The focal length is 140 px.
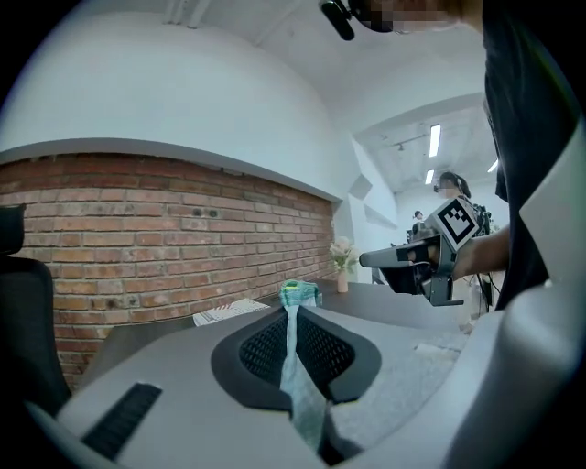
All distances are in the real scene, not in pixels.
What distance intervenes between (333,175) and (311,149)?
32.2cm

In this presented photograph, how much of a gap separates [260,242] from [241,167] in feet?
1.34

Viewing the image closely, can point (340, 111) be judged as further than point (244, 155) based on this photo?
Yes

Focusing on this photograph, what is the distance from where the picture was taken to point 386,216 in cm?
268.0

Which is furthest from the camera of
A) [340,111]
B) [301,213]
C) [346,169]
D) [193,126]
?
[340,111]

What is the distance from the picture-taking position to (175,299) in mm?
442

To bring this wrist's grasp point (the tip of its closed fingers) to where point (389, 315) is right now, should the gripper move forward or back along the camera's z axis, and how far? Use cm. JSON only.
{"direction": "forward", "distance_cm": 29.3}

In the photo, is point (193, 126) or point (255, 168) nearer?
point (193, 126)

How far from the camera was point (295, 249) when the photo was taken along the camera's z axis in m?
0.94

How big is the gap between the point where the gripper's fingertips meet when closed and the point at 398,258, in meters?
0.17

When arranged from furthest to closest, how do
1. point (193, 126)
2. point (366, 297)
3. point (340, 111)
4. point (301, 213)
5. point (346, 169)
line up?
point (340, 111)
point (346, 169)
point (301, 213)
point (366, 297)
point (193, 126)

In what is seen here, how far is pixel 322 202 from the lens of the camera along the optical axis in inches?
49.39

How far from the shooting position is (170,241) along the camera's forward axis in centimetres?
46.5

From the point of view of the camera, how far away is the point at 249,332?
0.216ft

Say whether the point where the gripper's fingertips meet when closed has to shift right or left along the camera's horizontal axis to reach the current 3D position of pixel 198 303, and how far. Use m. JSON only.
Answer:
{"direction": "left", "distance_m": 0.415}

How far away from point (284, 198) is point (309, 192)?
0.749 feet

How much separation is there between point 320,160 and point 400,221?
4369mm

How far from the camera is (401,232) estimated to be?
386.7cm

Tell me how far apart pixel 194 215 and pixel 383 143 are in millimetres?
3569

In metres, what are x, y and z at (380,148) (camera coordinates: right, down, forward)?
(1.999, -1.982, 2.529)

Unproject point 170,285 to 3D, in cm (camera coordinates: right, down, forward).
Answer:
(-49.1, 19.9, 44.1)

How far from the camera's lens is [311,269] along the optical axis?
1.04m

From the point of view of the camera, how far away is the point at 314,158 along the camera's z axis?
1002mm

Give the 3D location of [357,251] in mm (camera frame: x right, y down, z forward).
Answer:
(315, 73, 630)

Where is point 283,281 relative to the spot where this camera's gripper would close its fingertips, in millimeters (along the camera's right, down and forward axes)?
(-62, 230, 731)

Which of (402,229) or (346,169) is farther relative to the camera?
(402,229)

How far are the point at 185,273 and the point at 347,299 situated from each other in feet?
2.43
